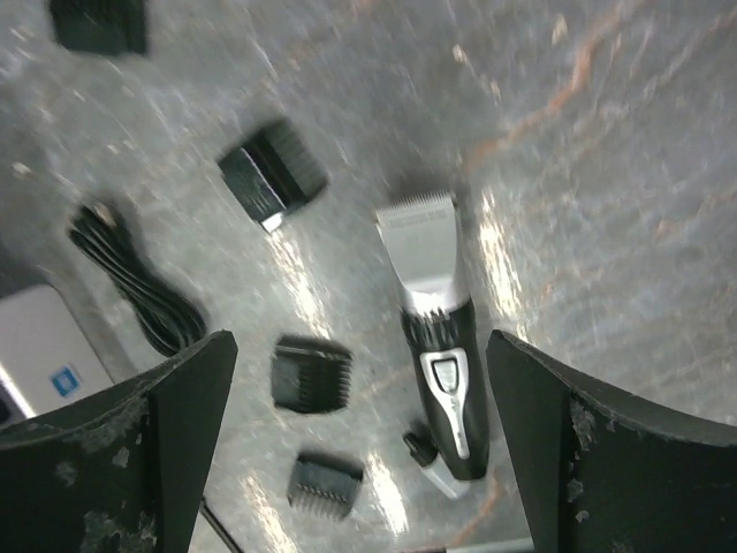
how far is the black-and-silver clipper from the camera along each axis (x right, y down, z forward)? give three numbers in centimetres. 2.7, -2.4, 23.0
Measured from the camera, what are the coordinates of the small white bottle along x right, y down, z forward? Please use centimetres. 3.7, 11.3, 29.4
